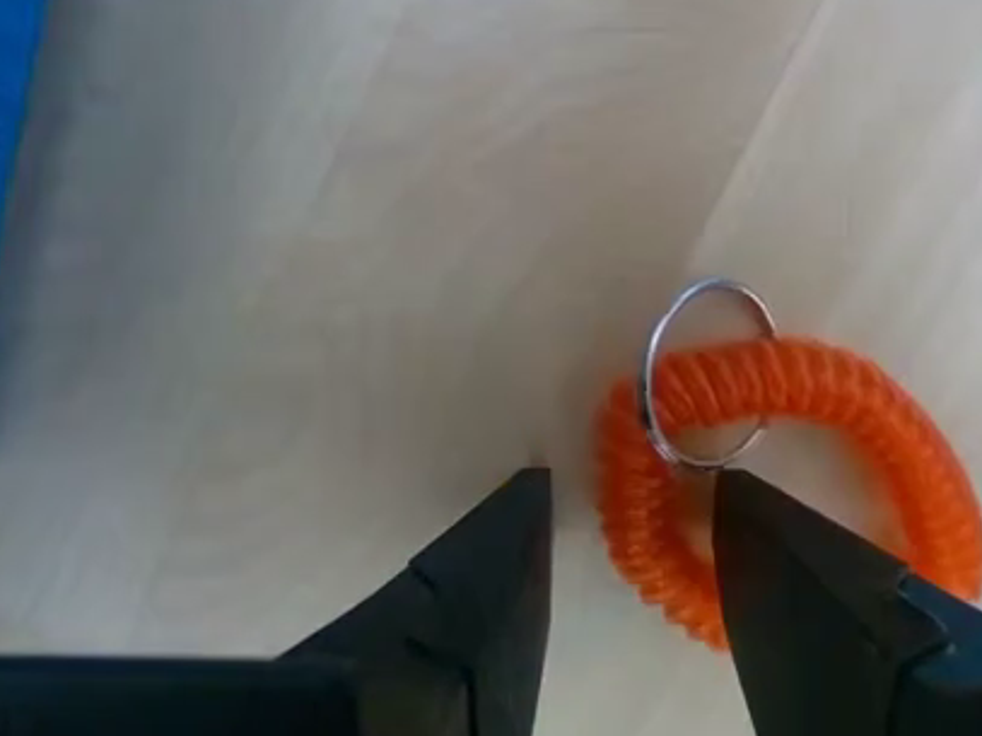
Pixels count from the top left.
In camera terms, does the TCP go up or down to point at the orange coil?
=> up
